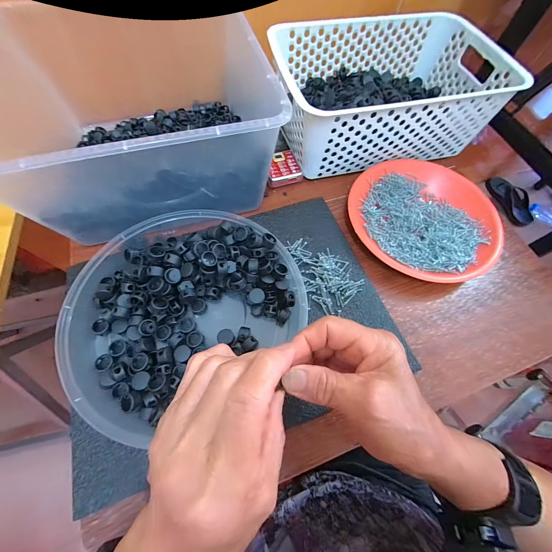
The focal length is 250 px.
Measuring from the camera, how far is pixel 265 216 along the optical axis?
0.349m

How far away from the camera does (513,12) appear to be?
0.441m

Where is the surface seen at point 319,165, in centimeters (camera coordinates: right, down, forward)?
(6.2, -15.7, 35.9)

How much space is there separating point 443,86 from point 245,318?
504 millimetres

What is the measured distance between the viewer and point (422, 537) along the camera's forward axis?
0.839 feet

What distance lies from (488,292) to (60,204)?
1.674 feet

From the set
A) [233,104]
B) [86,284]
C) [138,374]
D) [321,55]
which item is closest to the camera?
[138,374]

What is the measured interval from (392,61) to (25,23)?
1.743ft

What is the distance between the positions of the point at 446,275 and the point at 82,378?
399mm

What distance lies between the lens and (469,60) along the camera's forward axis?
37.3 cm

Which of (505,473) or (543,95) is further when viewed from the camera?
(543,95)

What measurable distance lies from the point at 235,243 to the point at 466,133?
37.0cm

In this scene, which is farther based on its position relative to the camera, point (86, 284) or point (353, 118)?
point (353, 118)

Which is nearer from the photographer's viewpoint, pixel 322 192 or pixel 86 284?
pixel 86 284

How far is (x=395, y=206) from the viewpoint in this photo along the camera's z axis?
0.353m

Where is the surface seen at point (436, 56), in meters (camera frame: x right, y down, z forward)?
(0.267, -0.364, 0.421)

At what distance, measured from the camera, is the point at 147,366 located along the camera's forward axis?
9.66 inches

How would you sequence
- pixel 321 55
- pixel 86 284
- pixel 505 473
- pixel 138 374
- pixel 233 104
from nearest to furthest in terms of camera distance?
pixel 505 473
pixel 138 374
pixel 86 284
pixel 321 55
pixel 233 104

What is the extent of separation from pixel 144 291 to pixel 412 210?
0.351 m

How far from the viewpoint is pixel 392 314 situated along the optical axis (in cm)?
30.6

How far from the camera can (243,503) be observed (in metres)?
0.106

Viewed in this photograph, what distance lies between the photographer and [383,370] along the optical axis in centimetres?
16.5

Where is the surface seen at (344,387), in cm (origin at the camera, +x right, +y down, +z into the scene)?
(4.4, 7.1, 16.3)
